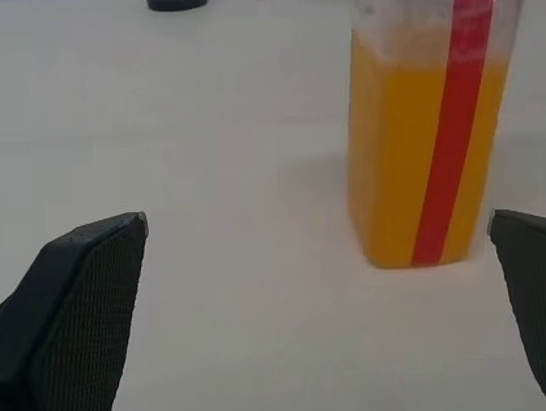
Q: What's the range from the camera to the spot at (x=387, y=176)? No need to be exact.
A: roughly 0.18 meters
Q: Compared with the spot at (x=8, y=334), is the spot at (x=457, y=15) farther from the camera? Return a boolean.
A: true
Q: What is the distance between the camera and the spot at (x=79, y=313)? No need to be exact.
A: roughly 0.07 meters
